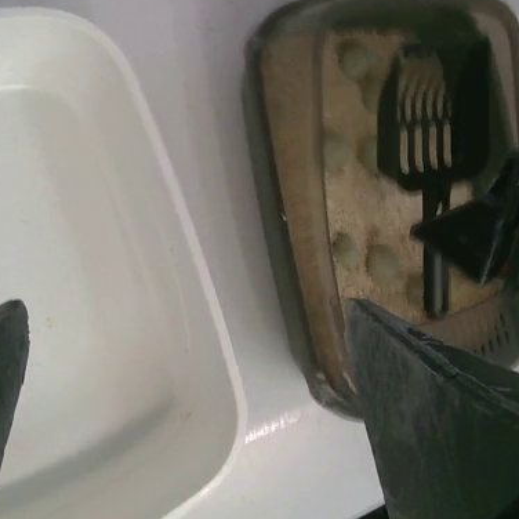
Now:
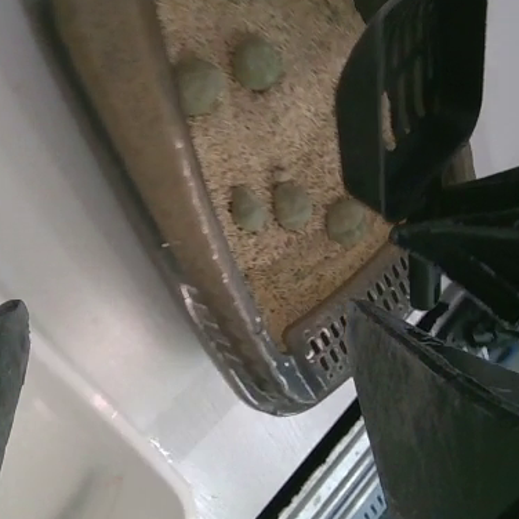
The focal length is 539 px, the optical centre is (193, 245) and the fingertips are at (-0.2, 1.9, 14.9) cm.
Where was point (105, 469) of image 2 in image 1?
[178, 405]
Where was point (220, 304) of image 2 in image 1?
[311, 290]
